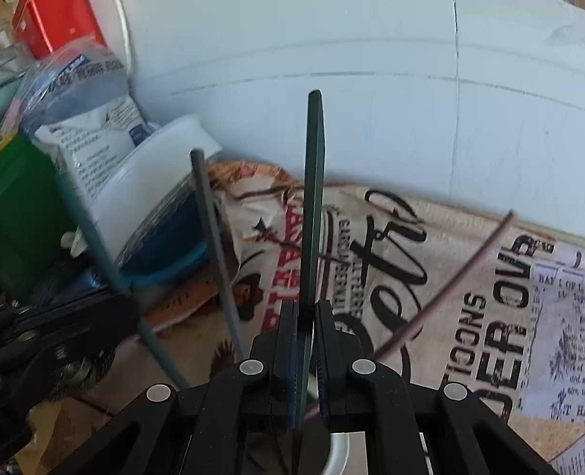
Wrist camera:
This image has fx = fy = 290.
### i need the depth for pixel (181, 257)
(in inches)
About 11.4 inches.

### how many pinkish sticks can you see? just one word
one

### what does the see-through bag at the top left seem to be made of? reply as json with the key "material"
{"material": "plastic"}

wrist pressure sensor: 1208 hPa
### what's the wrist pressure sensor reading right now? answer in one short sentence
the wrist pressure sensor reads 1208 hPa.

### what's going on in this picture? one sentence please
a black gripper is in front of some thin sticks in different colours, with a beige cloth printed with lettering and a white surface behind them.

